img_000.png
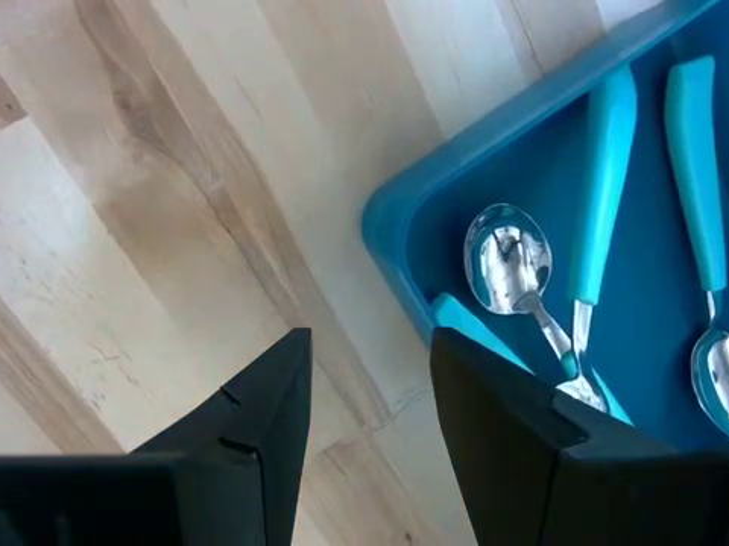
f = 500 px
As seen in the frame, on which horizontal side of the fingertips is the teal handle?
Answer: right
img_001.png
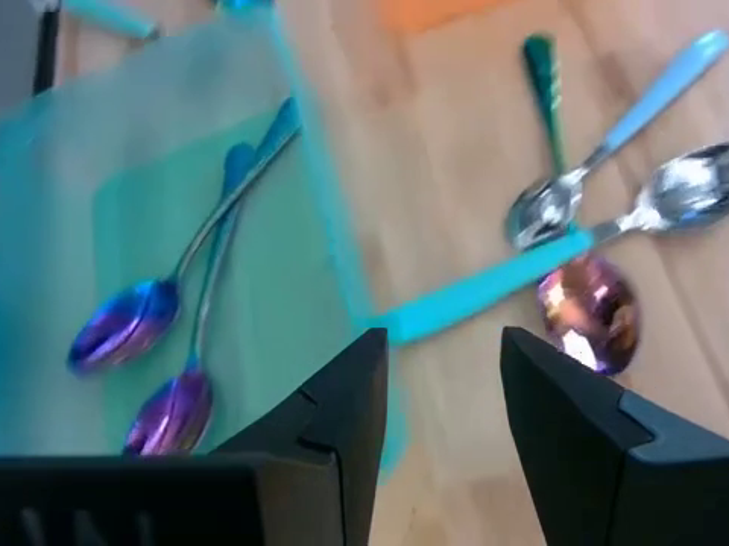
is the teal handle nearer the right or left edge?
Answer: right
